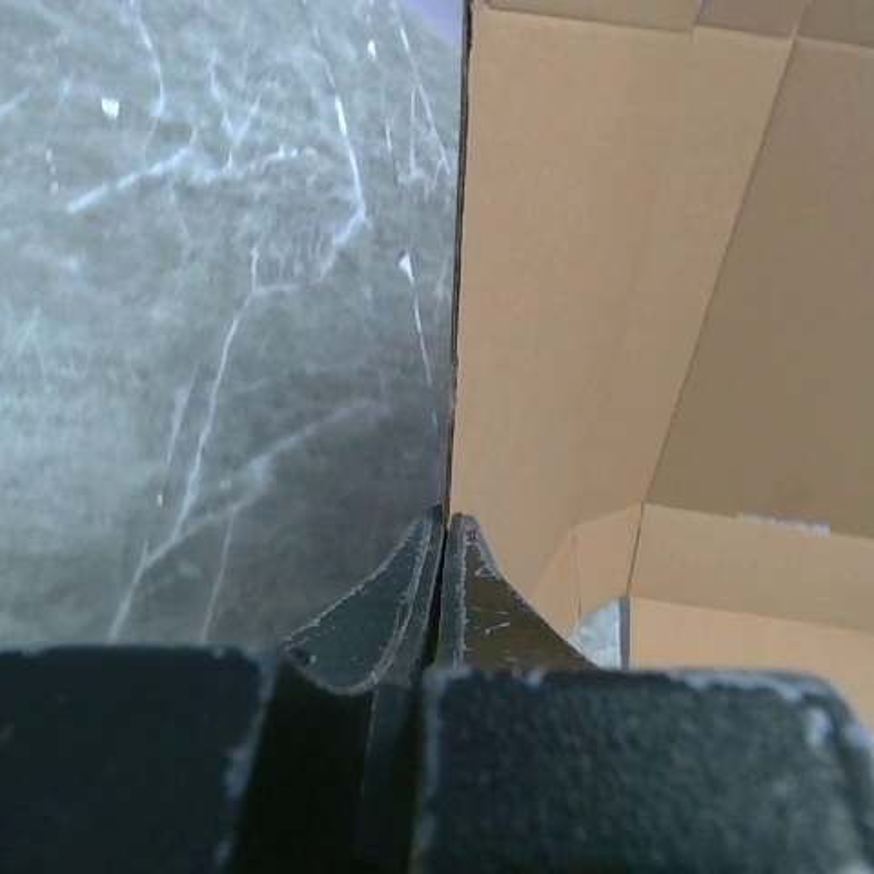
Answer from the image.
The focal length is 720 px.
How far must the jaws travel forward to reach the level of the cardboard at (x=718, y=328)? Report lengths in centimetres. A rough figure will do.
15 cm.
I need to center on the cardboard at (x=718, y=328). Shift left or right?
Right.
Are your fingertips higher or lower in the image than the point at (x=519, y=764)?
Higher.
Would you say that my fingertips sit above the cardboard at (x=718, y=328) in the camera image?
No.
